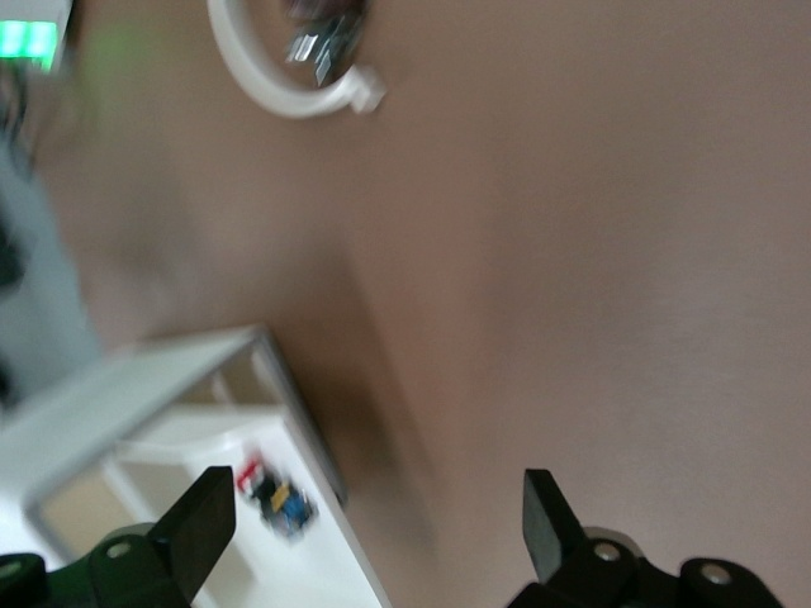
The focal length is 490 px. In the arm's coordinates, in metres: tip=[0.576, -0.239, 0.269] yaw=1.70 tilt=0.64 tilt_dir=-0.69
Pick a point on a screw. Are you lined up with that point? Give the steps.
Screw: at (714, 573)
Spot straight below the gripper: (564, 233)
Gap right in the picture: about 0.088 m
Gap up in the picture: about 0.042 m (measured in the arm's xy plane; from this camera angle, the point appears below the landing spot)
Picture right, in the arm's axes = (cos(yaw), sin(yaw)) = (cos(1.70), sin(1.70)) = (-0.129, 0.992)
Picture up, in the arm's axes = (-sin(yaw), cos(yaw)) = (-0.992, -0.129)
Move = gap right * picture right + gap up * picture up = 0.088 * (-0.129, 0.992) + 0.042 * (-0.992, -0.129) = (-0.053, 0.082) m
New position = tip + move = (0.576, -0.239) + (-0.053, 0.082) = (0.523, -0.157) m
Distance to move = sqrt((-0.053)^2 + 0.082^2) = 0.098 m
Lined up (within 0.02 m)? 0.098 >= 0.02, so no
